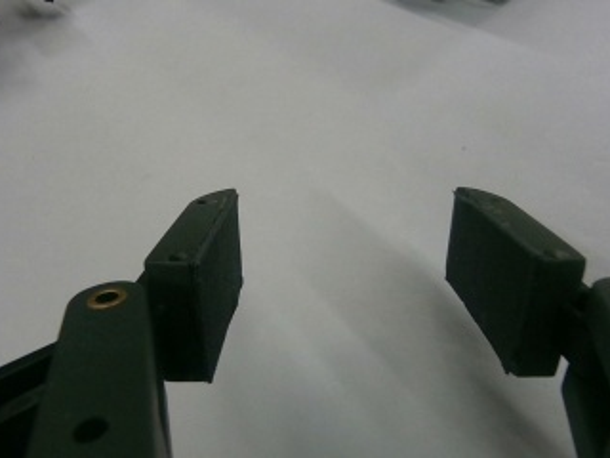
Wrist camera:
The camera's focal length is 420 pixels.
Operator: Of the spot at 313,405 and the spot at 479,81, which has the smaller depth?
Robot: The spot at 313,405
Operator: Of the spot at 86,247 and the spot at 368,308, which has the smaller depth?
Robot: The spot at 368,308
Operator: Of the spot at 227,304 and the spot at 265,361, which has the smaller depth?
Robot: The spot at 227,304
